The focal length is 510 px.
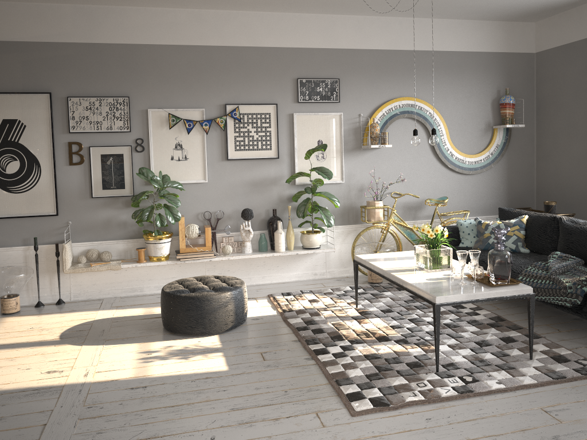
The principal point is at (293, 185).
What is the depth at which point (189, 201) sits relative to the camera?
17.9 feet

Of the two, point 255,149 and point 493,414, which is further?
point 255,149

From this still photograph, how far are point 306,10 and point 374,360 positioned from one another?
3.75 m

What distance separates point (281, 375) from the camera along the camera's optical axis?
3293 millimetres

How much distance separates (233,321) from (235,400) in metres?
1.18

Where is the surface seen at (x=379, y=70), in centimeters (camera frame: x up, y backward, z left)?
(134, -590, -100)

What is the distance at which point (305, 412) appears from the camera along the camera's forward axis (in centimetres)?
281

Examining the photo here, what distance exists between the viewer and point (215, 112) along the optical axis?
5474 millimetres

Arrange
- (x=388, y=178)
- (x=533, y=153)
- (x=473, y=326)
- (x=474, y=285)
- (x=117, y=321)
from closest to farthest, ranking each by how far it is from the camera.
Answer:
1. (x=474, y=285)
2. (x=473, y=326)
3. (x=117, y=321)
4. (x=388, y=178)
5. (x=533, y=153)

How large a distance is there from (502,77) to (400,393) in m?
4.65

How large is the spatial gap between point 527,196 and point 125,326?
5.03m

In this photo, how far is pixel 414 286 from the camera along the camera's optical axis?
348 cm

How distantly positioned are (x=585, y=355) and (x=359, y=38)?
12.8 ft

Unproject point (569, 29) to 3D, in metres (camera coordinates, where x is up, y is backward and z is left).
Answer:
(1.79, -5.84, -3.18)

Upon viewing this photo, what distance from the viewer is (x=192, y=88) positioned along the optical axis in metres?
5.40

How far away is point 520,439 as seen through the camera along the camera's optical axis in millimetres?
2488

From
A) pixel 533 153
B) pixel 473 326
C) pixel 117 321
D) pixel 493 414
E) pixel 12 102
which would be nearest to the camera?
pixel 493 414

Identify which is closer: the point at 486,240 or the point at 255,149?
the point at 486,240

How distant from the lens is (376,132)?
5.76 m

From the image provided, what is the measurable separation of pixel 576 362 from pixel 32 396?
3.46m

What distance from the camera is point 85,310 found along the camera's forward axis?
16.0 ft

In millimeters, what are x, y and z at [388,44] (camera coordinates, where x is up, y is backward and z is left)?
(1638, -5915, -1113)

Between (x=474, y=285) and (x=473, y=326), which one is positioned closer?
(x=474, y=285)
